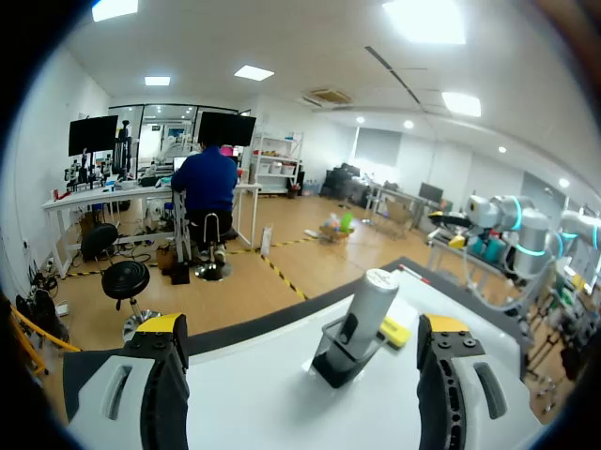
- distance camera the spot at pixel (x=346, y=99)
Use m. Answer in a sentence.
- From the lens, the spot at pixel (x=346, y=99) is about 3.535 meters away.
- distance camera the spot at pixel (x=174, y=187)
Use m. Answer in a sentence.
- From the lens, the spot at pixel (x=174, y=187) is about 1.282 meters away.
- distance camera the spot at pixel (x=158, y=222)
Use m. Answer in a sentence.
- From the lens, the spot at pixel (x=158, y=222) is about 2.134 meters away.
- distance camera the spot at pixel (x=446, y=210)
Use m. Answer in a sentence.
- From the lens, the spot at pixel (x=446, y=210) is about 3.960 meters away.
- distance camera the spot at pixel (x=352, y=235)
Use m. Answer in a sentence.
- From the lens, the spot at pixel (x=352, y=235) is about 3.257 meters away.
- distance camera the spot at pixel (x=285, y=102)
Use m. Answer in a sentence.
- From the lens, the spot at pixel (x=285, y=102) is about 4.233 meters away.
